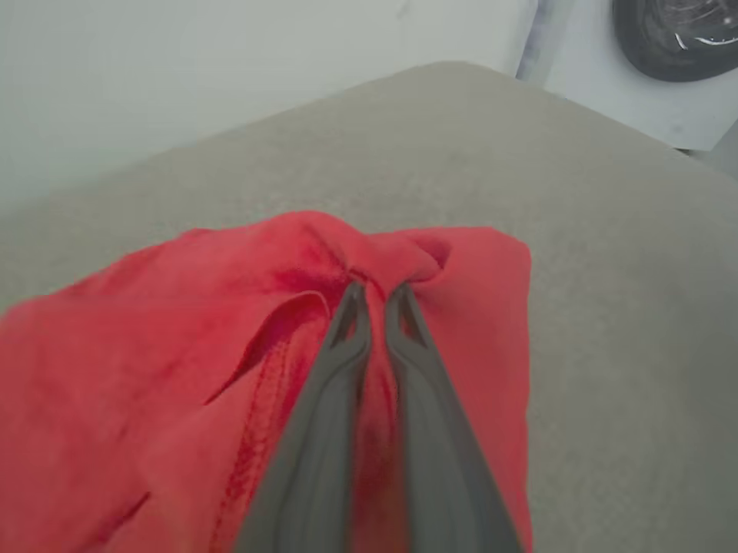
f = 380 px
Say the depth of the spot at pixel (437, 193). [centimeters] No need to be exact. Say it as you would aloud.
Thirty-four centimetres
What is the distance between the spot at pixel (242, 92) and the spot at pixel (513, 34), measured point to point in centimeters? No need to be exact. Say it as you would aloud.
Sixty-one centimetres
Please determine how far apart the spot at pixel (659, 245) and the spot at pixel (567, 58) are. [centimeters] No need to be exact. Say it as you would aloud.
Eighty-seven centimetres
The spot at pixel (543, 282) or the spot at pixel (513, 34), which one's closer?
The spot at pixel (543, 282)
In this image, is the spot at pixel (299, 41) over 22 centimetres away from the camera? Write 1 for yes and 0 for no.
1
